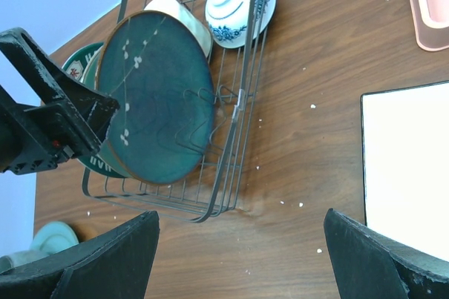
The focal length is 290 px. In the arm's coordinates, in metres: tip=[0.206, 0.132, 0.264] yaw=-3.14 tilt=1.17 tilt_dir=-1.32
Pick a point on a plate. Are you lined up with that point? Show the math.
Plate: pixel (152, 70)
Spot straight below the gripper: (345, 237)
Gap right in the image ≈ -0.190 m
Gap up in the image ≈ 0.208 m
Image right, in the arm's axes = (cos(yaw), sin(yaw)) = (cos(-3.14), sin(-3.14)) = (-1.000, -0.002)
Image up, in the arm's axes = (-sin(yaw), cos(yaw)) = (0.002, -1.000)
Move = gap right × image right + gap up × image up = -0.190 × (-1.000, -0.002) + 0.208 × (0.002, -1.000) = (0.190, -0.208) m
New position = tip + move = (0.206, 0.132) + (0.190, -0.208) = (0.396, -0.076) m
Distance to move = √(0.190² + (-0.208)²) = 0.282 m
Lined up (within 0.02 m)? 0.282 ≥ 0.02, so no
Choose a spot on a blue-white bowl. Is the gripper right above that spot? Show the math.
Blue-white bowl: pixel (226, 15)
Spot straight below the gripper: (345, 237)
Gap right in the image ≈ -0.123 m
Gap up in the image ≈ 0.314 m
Image right, in the arm's axes = (cos(yaw), sin(yaw)) = (cos(-3.14), sin(-3.14)) = (-1.000, -0.002)
Image up, in the arm's axes = (-sin(yaw), cos(yaw)) = (0.002, -1.000)
Move = gap right × image right + gap up × image up = -0.123 × (-1.000, -0.002) + 0.314 × (0.002, -1.000) = (0.124, -0.314) m
New position = tip + move = (0.206, 0.132) + (0.124, -0.314) = (0.330, -0.182) m
Distance to move = √(0.124² + (-0.314)²) = 0.338 m
Lined up (within 0.02 m)? 0.338 ≥ 0.02, so no
